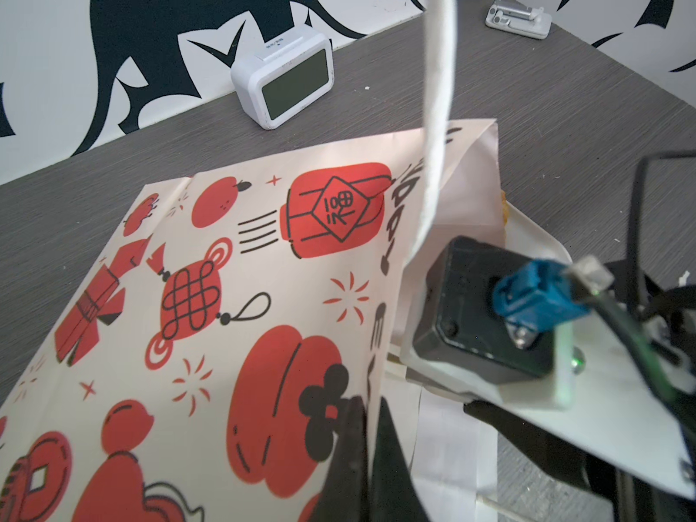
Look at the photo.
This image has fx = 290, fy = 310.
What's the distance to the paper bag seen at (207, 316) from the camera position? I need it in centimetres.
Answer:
16.9 cm
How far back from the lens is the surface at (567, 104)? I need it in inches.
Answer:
16.3 in
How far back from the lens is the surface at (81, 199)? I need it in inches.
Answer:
14.6 in
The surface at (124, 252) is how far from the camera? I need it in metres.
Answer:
0.256 m
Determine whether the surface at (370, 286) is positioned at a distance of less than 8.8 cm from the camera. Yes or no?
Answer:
no
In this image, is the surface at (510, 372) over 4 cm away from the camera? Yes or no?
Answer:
yes
